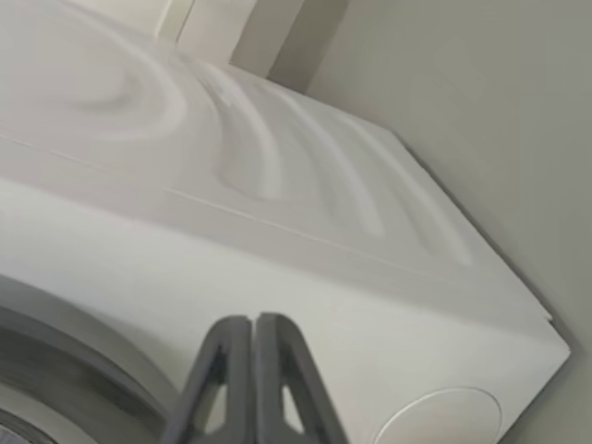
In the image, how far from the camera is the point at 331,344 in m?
0.47

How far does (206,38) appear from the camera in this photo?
1.14 metres

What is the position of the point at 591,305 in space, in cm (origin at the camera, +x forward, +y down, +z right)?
(56.0, 6.2, 21.7)

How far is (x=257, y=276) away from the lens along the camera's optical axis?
43.6cm

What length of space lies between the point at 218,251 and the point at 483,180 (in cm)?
36.7

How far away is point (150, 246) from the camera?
0.41 metres

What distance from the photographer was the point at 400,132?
863mm

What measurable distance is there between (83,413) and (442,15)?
63.2 cm

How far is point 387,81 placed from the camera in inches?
36.17

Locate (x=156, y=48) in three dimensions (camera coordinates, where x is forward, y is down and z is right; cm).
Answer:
(66.1, -15.9, -12.8)

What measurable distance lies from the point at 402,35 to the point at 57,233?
2.071ft

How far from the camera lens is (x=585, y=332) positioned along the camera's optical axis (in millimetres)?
557

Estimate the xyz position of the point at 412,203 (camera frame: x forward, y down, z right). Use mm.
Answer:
(627, -15, 98)

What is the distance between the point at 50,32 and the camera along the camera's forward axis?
56.9 cm

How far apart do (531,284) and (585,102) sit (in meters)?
0.16

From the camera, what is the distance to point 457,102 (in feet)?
2.54
